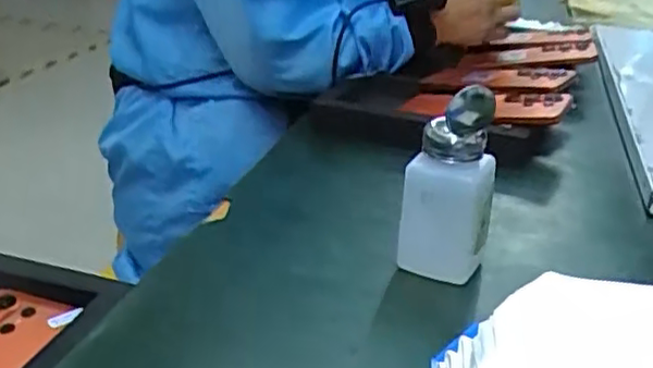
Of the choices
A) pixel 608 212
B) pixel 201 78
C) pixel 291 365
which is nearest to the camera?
pixel 291 365

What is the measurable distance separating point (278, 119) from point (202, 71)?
0.115 m

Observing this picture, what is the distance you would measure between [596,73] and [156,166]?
60.0 centimetres

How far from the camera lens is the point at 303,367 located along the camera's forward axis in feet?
1.266

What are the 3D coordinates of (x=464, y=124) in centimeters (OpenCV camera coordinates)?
(8.6, -3.7, 43.8)

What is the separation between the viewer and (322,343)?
0.403 metres

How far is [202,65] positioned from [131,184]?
198mm

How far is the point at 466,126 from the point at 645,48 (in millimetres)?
1282

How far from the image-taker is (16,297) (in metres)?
0.481

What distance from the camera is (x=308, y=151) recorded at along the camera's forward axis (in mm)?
750

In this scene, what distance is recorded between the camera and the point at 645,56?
5.050ft

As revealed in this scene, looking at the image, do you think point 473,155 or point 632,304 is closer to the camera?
point 632,304

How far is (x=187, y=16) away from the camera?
2.943ft

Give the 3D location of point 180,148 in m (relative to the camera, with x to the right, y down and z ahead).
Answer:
(-0.192, -0.046, 0.916)

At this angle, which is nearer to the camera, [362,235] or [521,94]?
[362,235]

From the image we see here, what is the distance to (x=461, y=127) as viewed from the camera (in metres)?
0.435

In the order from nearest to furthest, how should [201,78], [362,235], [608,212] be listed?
[362,235] → [608,212] → [201,78]

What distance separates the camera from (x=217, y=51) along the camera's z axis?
0.884 metres

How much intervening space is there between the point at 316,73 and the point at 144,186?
0.295m

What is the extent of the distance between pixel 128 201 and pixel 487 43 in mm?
545

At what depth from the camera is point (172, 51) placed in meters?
0.928

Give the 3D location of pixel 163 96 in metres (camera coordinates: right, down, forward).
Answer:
(-0.223, -0.120, 0.953)

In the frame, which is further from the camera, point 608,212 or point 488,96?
point 608,212
